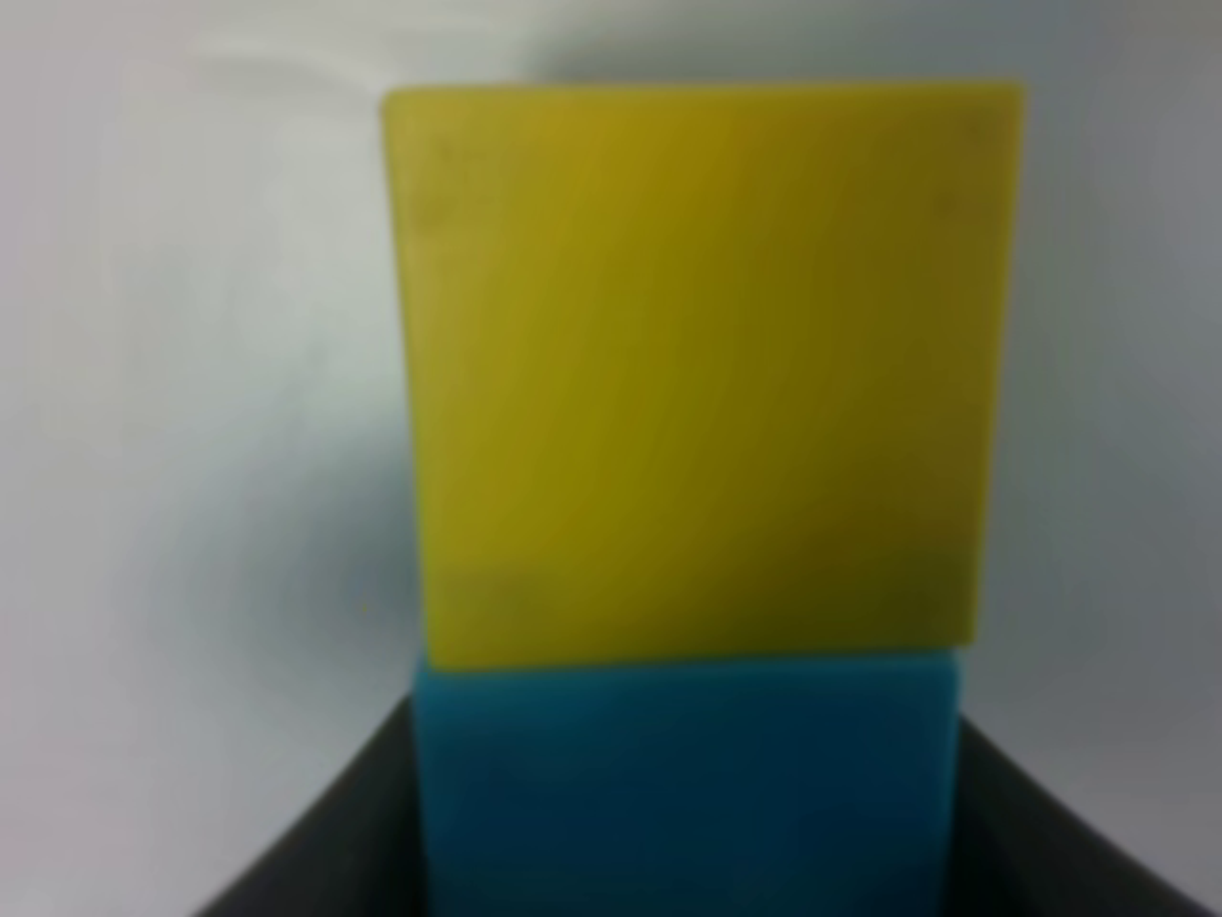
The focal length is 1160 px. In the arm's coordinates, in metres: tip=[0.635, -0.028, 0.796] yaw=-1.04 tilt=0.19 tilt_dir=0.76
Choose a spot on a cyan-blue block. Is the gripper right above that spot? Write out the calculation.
Cyan-blue block: pixel (688, 784)
Where the gripper would land: (639, 749)
Error right in the picture ≈ 0.004 m
Error up in the picture ≈ 0.007 m (as if seen from straight overhead; perspective puts the point's pixel below the landing spot)
Picture right, in the arm's axes = (cos(yaw), sin(yaw)) = (cos(-1.04), sin(-1.04)) = (0.506, -0.862)
Picture up, in the arm's axes = (-sin(yaw), cos(yaw)) = (0.862, 0.506)
Move = error right × picture right + error up × picture up = 0.004 × (0.506, -0.862) + 0.007 × (0.862, 0.506) = (0.008, 0.000) m
Target = tip + move = (0.635, -0.028) + (0.008, 0.000) = (0.643, -0.028) m
Length of the move = √(0.008² + 0.000²) = 0.008 m
Lined up (within 0.02 m)? 0.008 < 0.02, so yes
